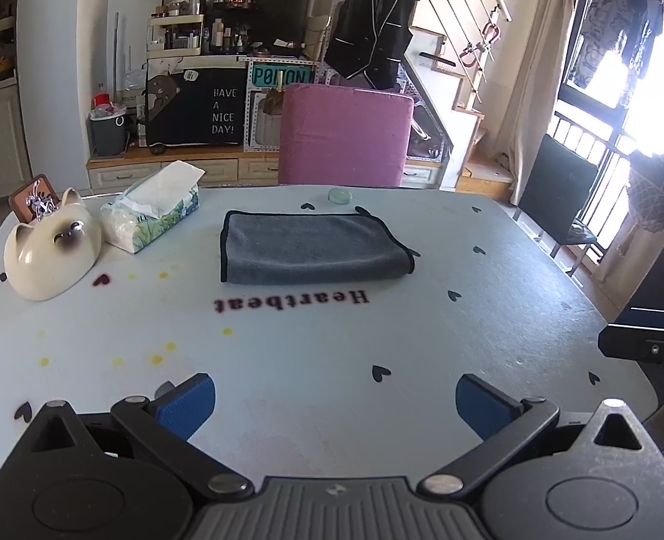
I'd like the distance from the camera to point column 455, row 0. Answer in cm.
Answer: 172.4
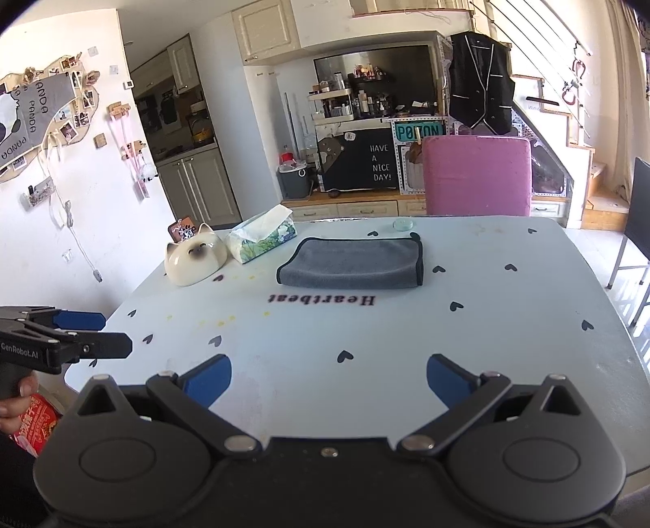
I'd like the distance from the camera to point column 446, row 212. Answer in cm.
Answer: 190.6
